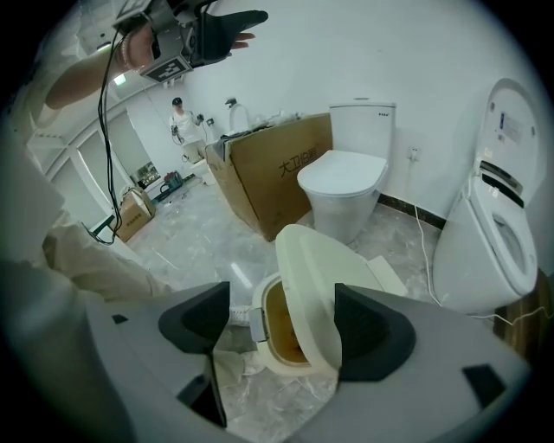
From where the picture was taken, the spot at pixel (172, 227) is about 129.9 cm away.
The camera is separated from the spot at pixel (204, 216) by 129.4 cm.
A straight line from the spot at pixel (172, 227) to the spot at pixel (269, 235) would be 128.6 cm long.
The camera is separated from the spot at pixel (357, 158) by 56.2 cm.
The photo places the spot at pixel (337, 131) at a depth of 62.5 cm.
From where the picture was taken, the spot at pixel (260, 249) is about 82.4 cm away.
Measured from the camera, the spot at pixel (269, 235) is 81.3 cm away.
